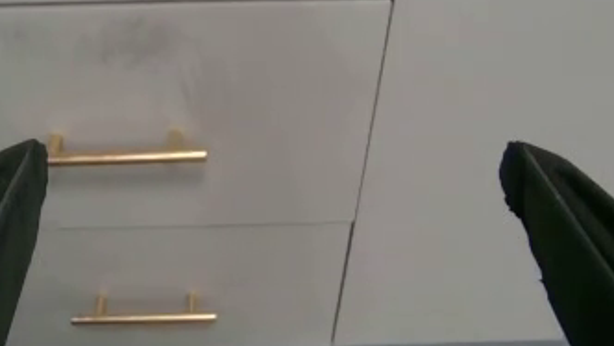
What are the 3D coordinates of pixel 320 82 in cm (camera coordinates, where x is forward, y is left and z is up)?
(45.2, -0.9, 6.8)

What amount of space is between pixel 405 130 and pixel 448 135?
0.126 feet

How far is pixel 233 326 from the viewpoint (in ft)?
2.256

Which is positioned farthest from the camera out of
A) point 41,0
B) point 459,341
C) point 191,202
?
point 459,341

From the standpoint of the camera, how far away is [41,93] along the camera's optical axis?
42.3cm

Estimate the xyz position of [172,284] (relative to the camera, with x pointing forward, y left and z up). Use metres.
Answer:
(0.606, 0.139, -0.114)

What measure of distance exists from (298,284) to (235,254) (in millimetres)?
85

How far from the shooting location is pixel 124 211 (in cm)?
52.2

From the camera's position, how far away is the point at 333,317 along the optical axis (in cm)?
69.0

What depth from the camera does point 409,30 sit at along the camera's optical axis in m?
0.432

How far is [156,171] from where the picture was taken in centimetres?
49.3

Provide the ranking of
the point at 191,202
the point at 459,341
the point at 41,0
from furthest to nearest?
the point at 459,341
the point at 191,202
the point at 41,0

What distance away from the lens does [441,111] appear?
49.0 cm

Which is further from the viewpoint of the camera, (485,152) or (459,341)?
(459,341)

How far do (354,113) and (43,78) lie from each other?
0.235m

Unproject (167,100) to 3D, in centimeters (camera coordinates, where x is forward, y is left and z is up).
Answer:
(44.3, 10.6, 5.4)

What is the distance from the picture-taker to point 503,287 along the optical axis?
0.689 meters

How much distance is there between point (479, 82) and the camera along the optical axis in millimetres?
474

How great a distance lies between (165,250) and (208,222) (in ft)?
0.190

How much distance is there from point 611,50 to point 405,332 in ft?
1.309

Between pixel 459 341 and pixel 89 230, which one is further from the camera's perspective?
pixel 459 341

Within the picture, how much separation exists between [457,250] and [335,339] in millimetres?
197

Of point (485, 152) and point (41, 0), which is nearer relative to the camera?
point (41, 0)
